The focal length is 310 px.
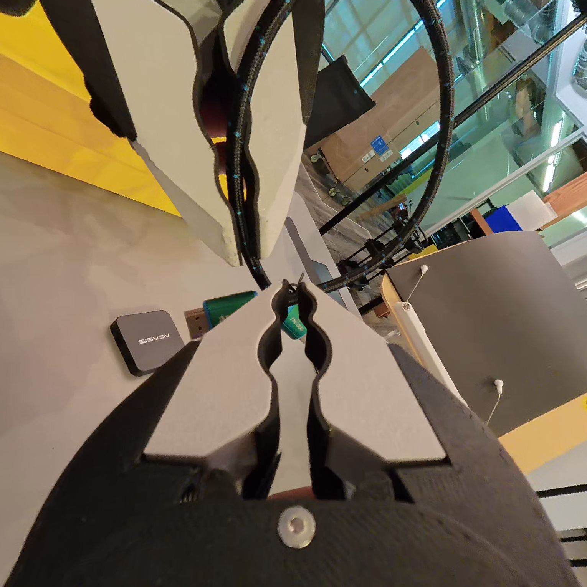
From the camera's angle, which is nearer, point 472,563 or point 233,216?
point 472,563

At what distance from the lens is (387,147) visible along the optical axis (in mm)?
3710

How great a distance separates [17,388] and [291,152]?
25.6cm

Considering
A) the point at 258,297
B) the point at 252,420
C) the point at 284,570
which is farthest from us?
the point at 258,297

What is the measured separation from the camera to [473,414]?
0.07 m

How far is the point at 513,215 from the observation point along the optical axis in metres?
1.55

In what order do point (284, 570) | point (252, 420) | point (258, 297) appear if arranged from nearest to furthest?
1. point (284, 570)
2. point (252, 420)
3. point (258, 297)

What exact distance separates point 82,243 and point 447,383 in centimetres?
47.3

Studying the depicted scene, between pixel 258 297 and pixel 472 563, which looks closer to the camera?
pixel 472 563

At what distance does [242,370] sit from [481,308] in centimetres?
51.9

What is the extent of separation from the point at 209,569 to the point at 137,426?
0.117 ft

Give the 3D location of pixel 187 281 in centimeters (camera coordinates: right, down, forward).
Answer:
(-14.0, -1.3, 41.0)

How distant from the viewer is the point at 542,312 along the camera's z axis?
520 mm

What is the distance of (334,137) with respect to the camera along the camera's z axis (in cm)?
399.7

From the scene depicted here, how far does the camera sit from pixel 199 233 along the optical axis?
0.416 feet

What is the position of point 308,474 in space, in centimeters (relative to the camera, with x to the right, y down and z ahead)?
(1.9, 23.3, 38.0)

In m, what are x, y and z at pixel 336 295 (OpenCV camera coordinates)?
(0.106, 0.007, 0.756)

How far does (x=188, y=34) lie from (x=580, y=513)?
521.8cm

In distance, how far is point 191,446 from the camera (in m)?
0.06

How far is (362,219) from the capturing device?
4507mm

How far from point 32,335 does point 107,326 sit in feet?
0.19

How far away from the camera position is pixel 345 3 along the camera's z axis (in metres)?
4.70
